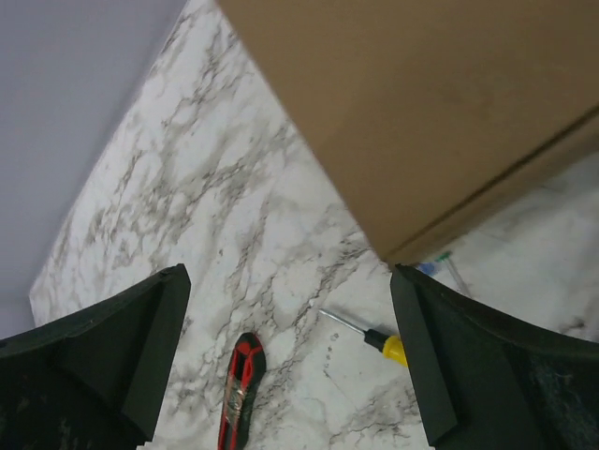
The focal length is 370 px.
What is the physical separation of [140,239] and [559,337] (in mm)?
538

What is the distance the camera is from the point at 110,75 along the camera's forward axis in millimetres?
502

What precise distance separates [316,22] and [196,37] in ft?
1.067

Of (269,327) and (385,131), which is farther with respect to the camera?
(269,327)

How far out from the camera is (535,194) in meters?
0.231

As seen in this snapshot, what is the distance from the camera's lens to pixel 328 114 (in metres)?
0.177

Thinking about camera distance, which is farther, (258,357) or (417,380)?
(258,357)

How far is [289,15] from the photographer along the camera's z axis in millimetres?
190

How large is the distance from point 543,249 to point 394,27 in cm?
16.7

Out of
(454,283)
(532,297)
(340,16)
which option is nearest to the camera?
(340,16)

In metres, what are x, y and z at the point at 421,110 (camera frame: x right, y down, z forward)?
(0.049, -0.048, 0.150)

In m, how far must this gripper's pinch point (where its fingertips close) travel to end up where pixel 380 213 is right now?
0.049

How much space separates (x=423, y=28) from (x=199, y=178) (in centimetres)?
34.1

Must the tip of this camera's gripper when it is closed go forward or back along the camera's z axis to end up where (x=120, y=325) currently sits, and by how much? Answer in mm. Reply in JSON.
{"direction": "back", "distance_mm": 54}

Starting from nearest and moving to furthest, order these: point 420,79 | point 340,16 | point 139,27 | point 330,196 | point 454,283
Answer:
point 420,79 < point 340,16 < point 454,283 < point 330,196 < point 139,27

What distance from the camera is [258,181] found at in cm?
38.1

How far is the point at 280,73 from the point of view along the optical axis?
195 mm

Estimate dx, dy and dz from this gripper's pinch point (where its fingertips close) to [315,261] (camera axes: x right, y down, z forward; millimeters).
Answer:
(18, 11, 189)

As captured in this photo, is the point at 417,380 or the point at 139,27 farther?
the point at 139,27

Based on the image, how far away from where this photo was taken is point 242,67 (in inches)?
15.48

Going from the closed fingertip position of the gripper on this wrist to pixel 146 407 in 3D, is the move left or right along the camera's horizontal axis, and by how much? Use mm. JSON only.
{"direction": "left", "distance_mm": 41}

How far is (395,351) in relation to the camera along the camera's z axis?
273 mm

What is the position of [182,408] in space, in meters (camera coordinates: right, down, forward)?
(-0.157, 0.235, 0.475)

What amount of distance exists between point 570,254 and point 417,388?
0.545 feet

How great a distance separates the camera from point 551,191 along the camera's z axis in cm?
22.5

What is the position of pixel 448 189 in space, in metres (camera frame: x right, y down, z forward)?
(0.058, -0.015, 0.144)

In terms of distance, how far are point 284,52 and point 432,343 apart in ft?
0.528
